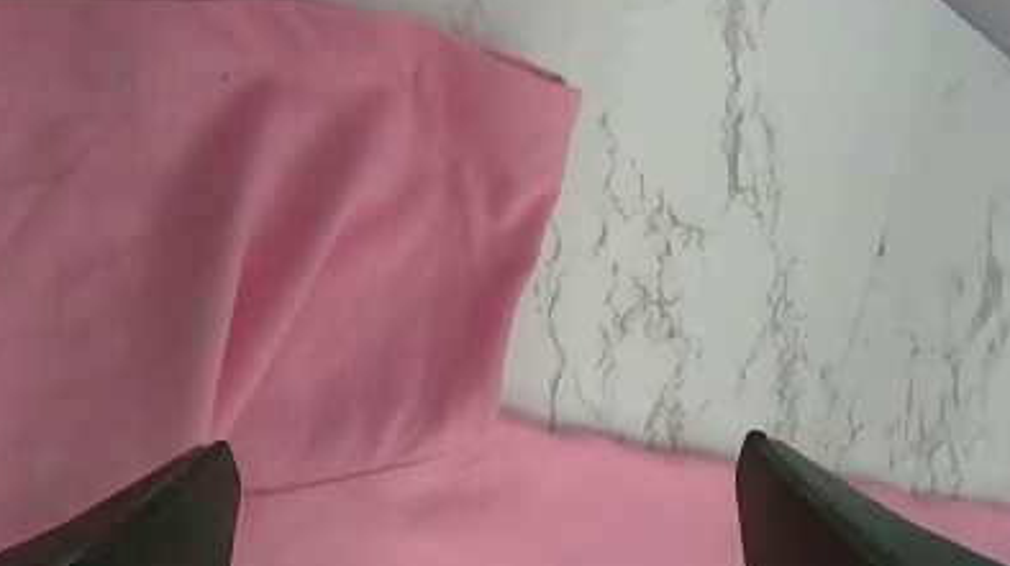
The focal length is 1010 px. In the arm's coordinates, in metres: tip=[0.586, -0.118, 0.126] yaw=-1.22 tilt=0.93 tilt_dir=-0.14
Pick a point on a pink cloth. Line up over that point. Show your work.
Pink cloth: at (116, 229)
Going straight down, the gripper lands at: (256, 390)
Gap right in the image ≈ -0.029 m
Gap up in the image ≈ 0.037 m
Image right, in the arm's axes = (cos(yaw), sin(yaw)) = (cos(-1.22), sin(-1.22)) = (0.344, -0.939)
Image up, in the arm's axes = (-sin(yaw), cos(yaw)) = (0.939, 0.344)
Move = gap right × image right + gap up × image up = -0.029 × (0.344, -0.939) + 0.037 × (0.939, 0.344) = (0.025, 0.040) m
New position = tip + move = (0.586, -0.118) + (0.025, 0.040) = (0.611, -0.078) m
Length of the move = √(0.025² + 0.040²) = 0.047 m
Lined up to begin with (within 0.02 m)? 0.047 ≥ 0.02, so no
